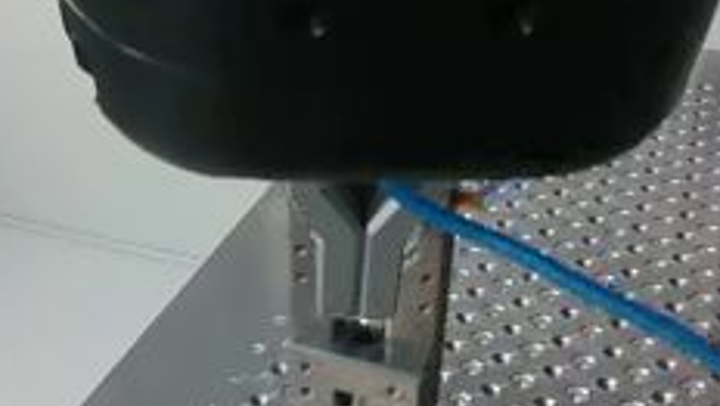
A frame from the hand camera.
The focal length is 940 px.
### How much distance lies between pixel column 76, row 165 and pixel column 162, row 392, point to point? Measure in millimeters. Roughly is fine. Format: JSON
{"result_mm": 1264}

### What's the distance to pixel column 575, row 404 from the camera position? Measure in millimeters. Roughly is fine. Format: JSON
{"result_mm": 363}

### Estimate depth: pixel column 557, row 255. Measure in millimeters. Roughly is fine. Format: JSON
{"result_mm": 448}

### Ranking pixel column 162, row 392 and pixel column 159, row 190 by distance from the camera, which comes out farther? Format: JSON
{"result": "pixel column 159, row 190"}

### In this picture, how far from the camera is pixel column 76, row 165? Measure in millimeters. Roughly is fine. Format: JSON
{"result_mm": 1551}

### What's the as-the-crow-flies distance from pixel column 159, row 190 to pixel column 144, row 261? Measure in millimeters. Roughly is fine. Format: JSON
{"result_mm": 156}

